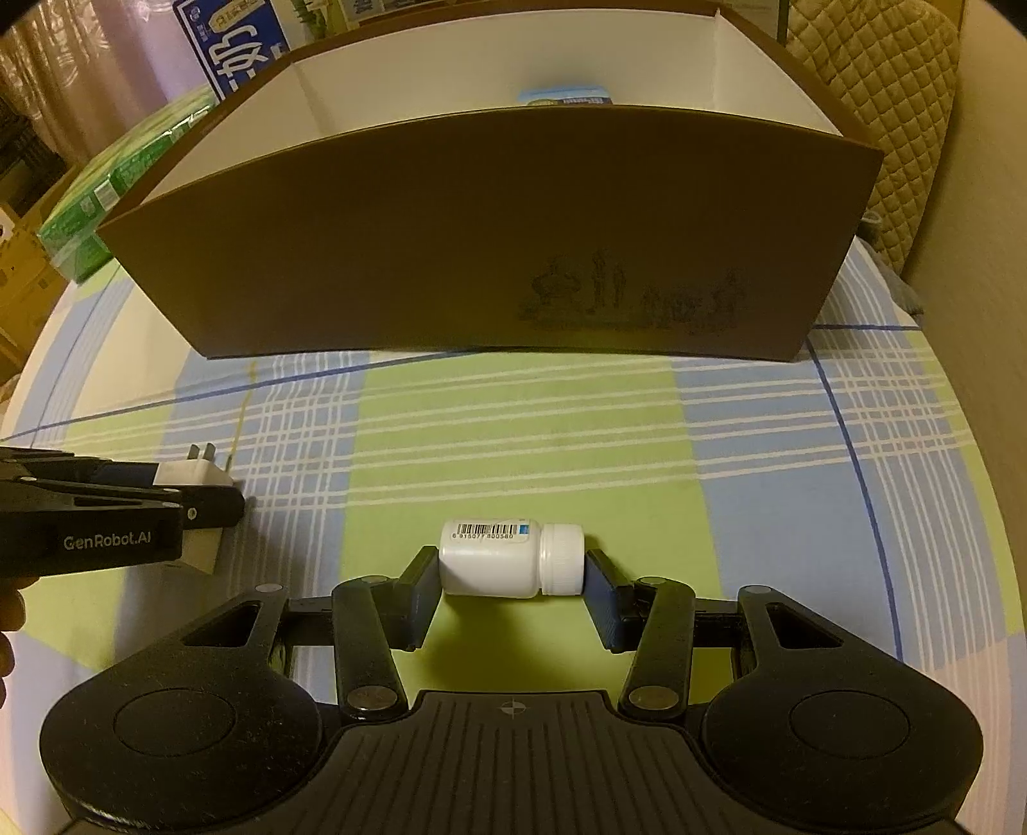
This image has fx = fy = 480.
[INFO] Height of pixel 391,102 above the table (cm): 4.8
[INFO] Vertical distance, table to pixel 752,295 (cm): 4.3
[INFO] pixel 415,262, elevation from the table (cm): 5.8
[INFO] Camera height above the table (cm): 17.3
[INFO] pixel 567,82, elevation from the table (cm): 4.7
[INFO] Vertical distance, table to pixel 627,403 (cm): 0.0
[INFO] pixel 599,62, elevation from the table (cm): 6.4
